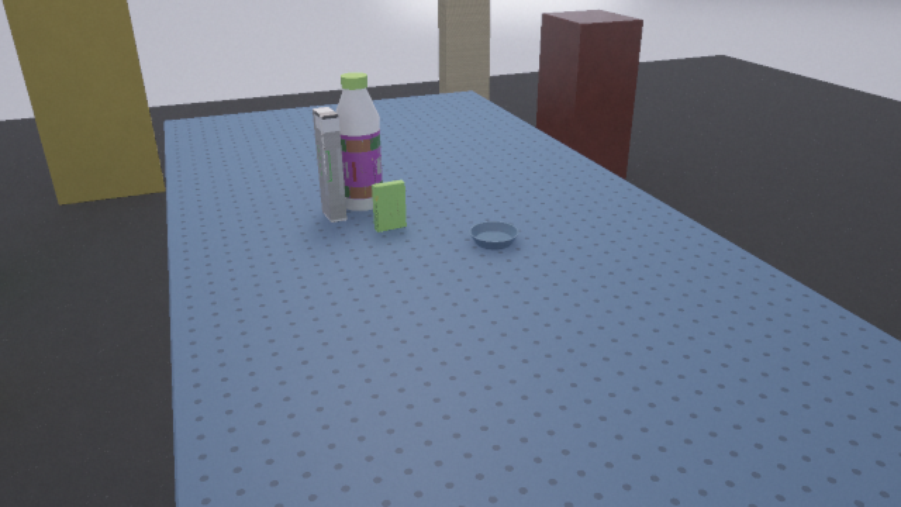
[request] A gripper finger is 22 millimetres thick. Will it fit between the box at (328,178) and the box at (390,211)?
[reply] Yep
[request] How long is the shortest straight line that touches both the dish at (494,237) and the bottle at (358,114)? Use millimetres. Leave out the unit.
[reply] 140
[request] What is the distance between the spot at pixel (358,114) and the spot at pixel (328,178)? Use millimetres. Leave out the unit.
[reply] 79
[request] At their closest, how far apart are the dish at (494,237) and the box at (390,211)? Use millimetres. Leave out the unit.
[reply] 78
